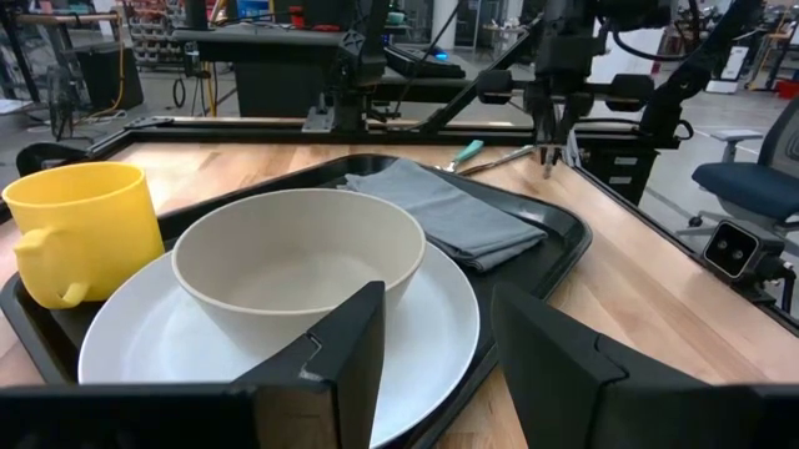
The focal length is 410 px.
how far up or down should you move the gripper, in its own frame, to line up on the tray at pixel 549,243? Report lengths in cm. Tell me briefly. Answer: Move the gripper 10.8 cm down.
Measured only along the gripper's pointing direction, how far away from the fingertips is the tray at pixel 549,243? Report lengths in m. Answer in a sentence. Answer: The tray at pixel 549,243 lies ahead of the gripper tips, along the gripper axis, by 0.306 m.
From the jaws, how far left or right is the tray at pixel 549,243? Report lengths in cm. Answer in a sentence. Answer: With respect to the gripper tips, the lateral displacement of the tray at pixel 549,243 is 14.6 cm to the right.
